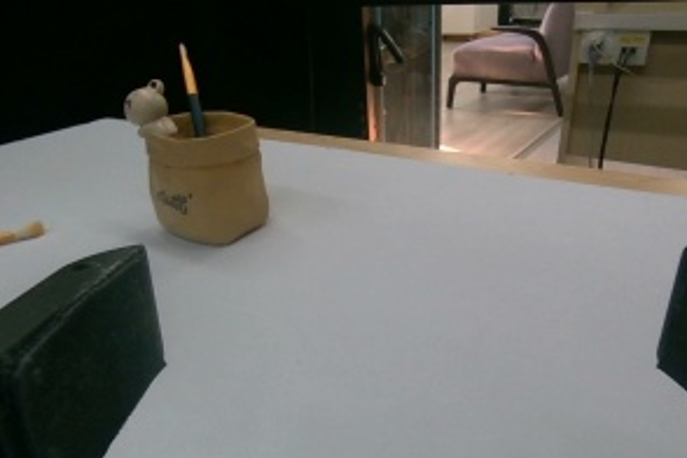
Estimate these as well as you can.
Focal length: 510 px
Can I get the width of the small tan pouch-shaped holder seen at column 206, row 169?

About 7.7 centimetres.

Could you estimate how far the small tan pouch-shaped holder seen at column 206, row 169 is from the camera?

About 32.7 centimetres.

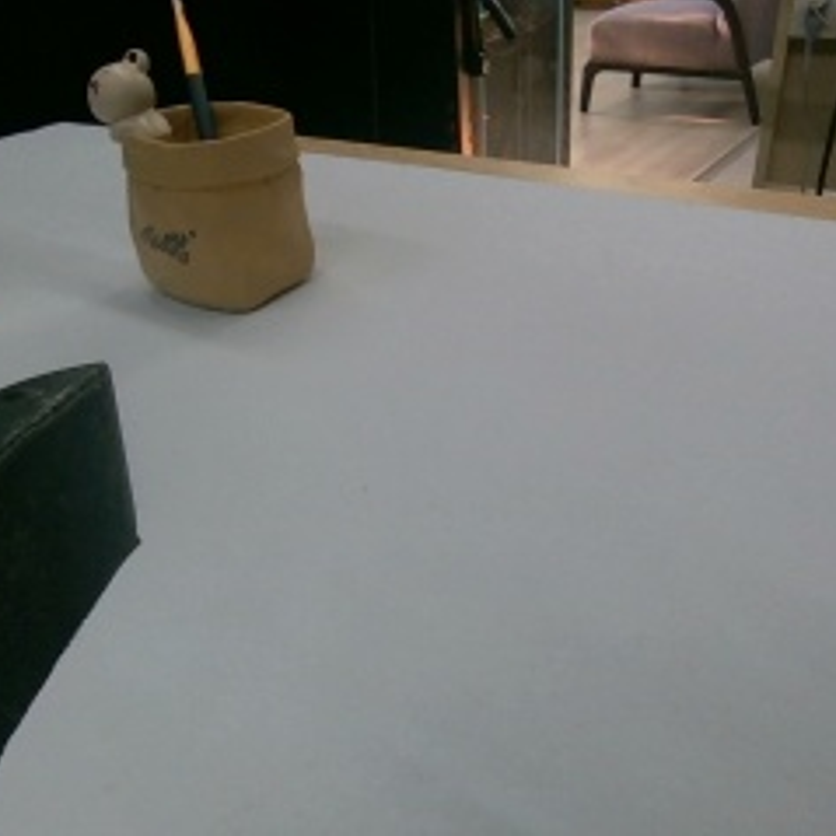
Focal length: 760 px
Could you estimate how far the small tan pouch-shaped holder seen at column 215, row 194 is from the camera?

About 31.4 centimetres.

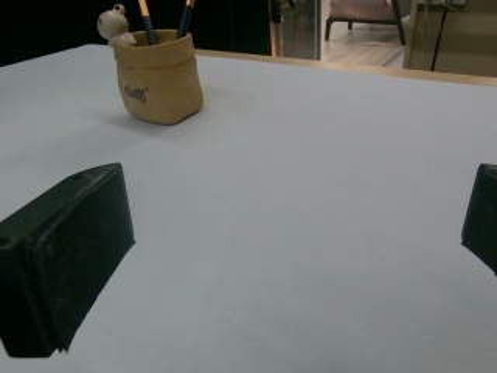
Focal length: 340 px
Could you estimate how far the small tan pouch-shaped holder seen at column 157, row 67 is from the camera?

About 30.5 centimetres.

